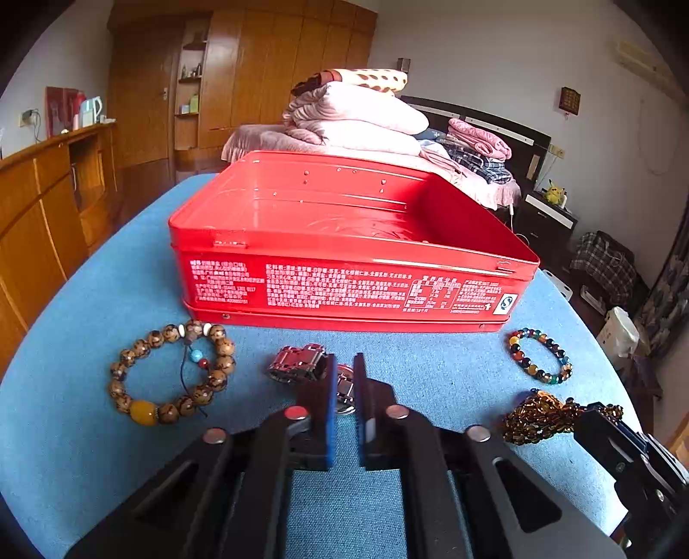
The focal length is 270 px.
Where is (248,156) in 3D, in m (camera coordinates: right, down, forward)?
(-0.111, -0.158, 0.261)

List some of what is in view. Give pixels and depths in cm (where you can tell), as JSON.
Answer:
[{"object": "brown wooden bead bracelet", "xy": [172, 373]}, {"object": "wooden cabinet", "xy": [48, 205]}, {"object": "silver metal watch", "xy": [301, 363], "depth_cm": 12.8}]

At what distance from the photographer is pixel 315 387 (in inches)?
3.67

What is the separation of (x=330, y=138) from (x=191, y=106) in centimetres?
260.8

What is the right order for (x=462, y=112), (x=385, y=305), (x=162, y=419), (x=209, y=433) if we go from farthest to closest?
1. (x=462, y=112)
2. (x=385, y=305)
3. (x=162, y=419)
4. (x=209, y=433)

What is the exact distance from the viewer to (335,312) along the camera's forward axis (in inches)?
6.22

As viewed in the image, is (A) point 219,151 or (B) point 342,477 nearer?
(B) point 342,477

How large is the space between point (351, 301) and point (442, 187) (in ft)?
0.77

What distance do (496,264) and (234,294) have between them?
0.16 metres

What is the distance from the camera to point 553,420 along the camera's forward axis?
0.10 metres

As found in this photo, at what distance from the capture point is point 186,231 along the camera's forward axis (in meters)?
0.12

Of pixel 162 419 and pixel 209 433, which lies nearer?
pixel 209 433

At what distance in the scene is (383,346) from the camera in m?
0.17

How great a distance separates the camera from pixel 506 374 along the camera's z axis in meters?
0.16

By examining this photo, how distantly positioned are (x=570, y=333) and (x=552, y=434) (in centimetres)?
17.3

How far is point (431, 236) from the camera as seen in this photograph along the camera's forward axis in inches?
12.17

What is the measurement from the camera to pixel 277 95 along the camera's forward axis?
101.51 inches

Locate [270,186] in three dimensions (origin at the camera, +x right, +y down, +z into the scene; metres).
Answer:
(-0.096, -0.137, 0.312)
